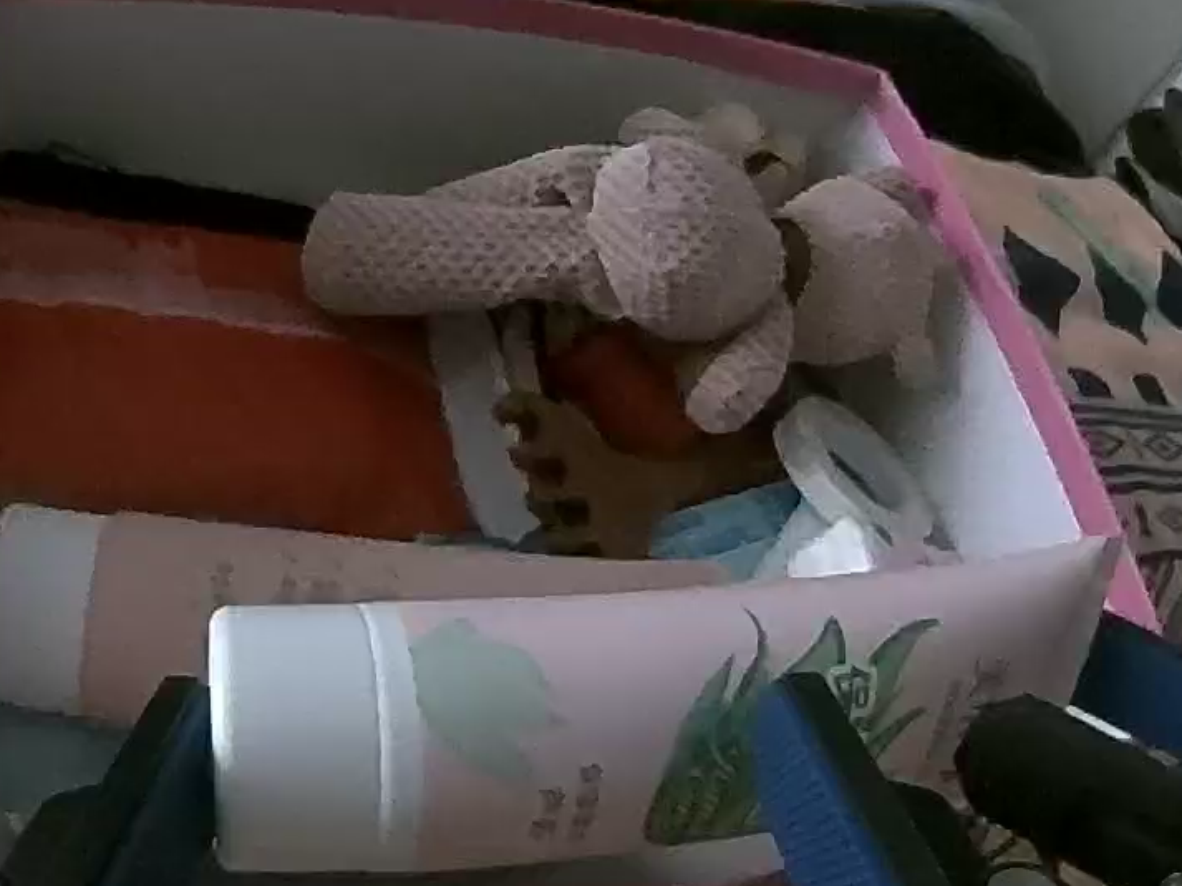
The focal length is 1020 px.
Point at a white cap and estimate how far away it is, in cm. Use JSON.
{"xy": [294, 682], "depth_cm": 10.5}
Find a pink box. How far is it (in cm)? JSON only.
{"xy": [294, 83], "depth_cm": 28.3}
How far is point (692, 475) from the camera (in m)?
0.292
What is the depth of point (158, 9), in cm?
25.1
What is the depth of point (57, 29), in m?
0.245
